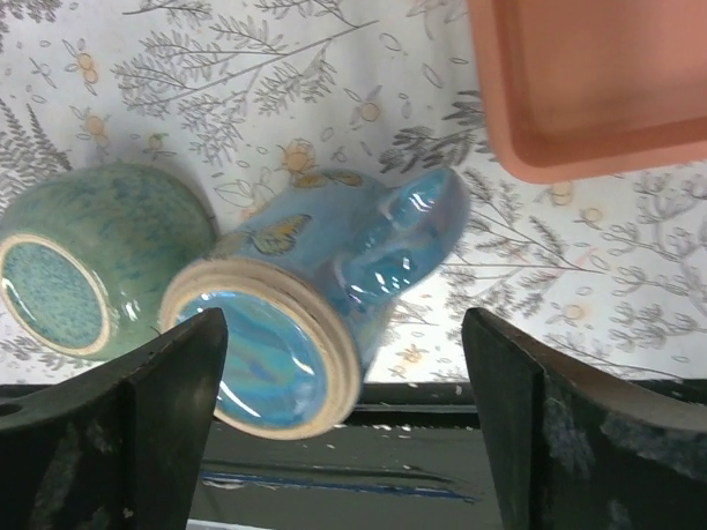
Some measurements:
Relative to the gripper, how far over to the left or right is the mug at pixel (306, 275)?
Answer:
With respect to the gripper tips, the lateral displacement of the mug at pixel (306, 275) is 1.3 cm left.
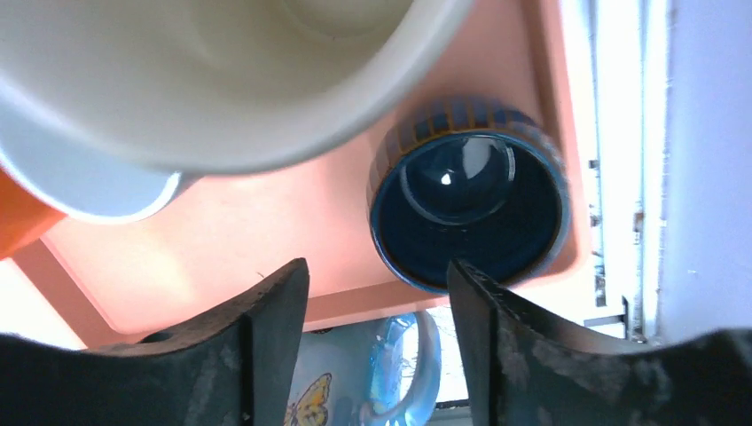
Relative to the gripper, how far over to the left or right is the butterfly mug at pixel (351, 363)?
Answer:
With respect to the gripper tips, the lateral displacement of the butterfly mug at pixel (351, 363) is 1.6 cm left.
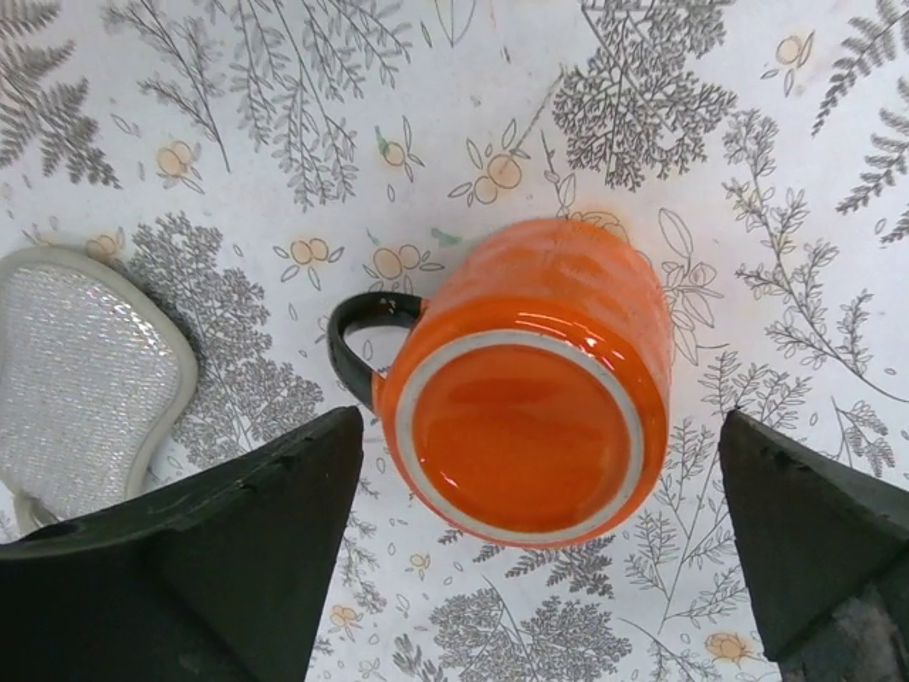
Relative to the gripper, how far over to the left or right is the orange mug at pixel (519, 398)?
Answer:
With respect to the gripper tips, the lateral displacement of the orange mug at pixel (519, 398) is 0.5 cm left.
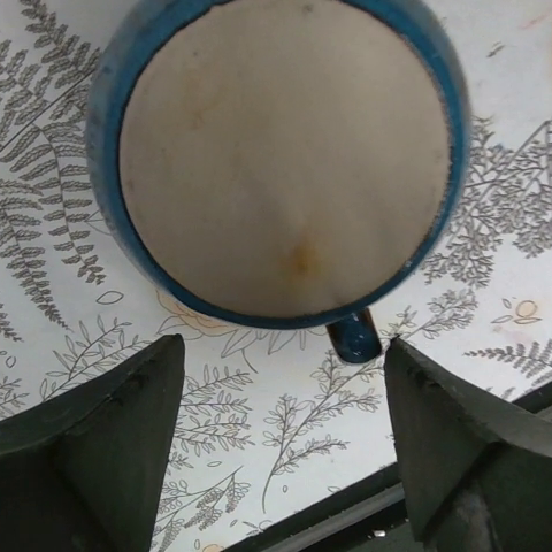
Relative to the gripper, how far over to the left or right is the mug at pixel (416, 31)?
Answer:
With respect to the gripper tips, the lateral displacement of the mug at pixel (416, 31) is 2.5 cm right.
